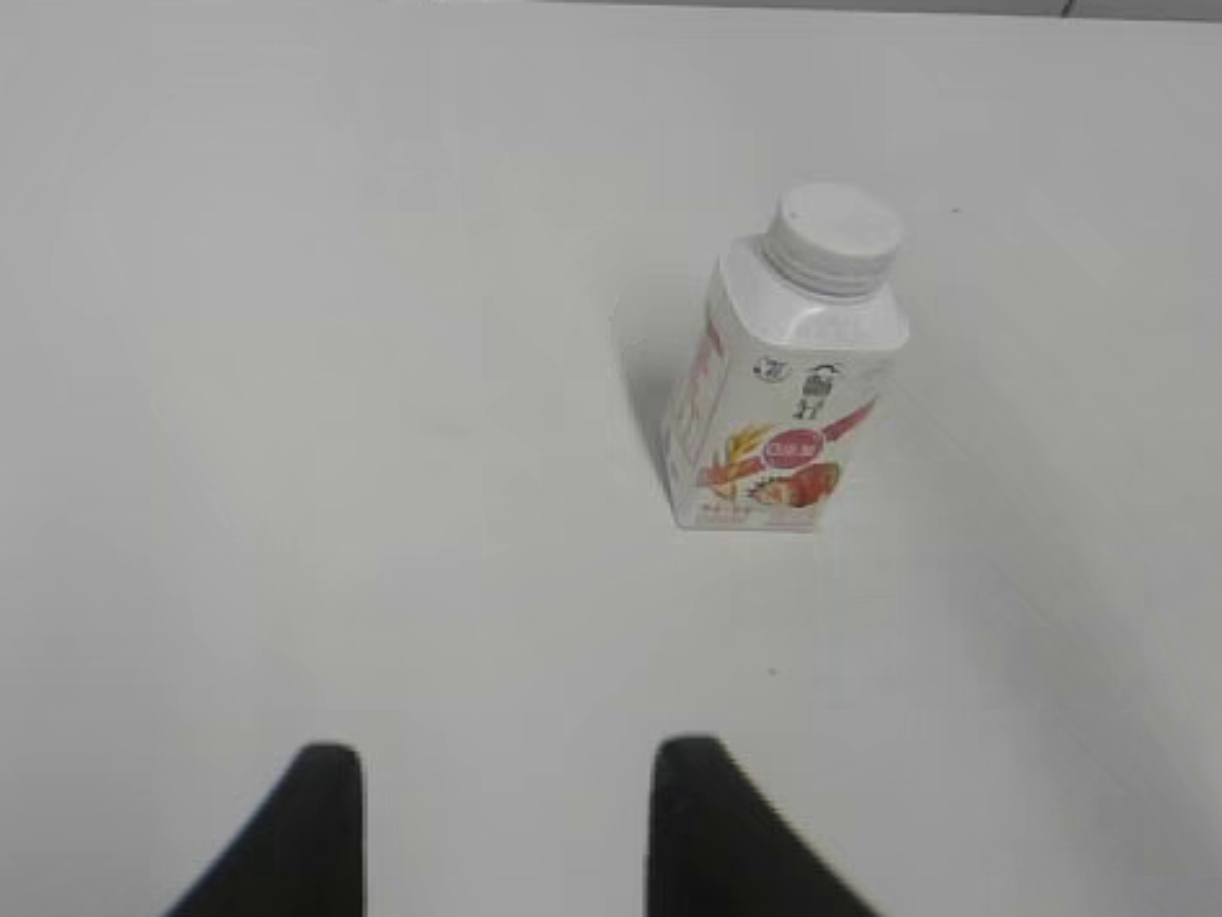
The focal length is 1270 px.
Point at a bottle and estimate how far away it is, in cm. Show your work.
Pixel: (785, 389)
Edges: (736, 528), (849, 187)
Apparent span = sqrt((849 - 736)^2 + (528 - 187)^2) = 359 px
True span ≈ 10.6 cm
Distance from the camera = focal length * true span / apparent span = 1270 * 10.6 / 359 = 37.5 cm
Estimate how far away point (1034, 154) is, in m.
0.548
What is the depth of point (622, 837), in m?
0.314
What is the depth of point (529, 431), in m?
0.407
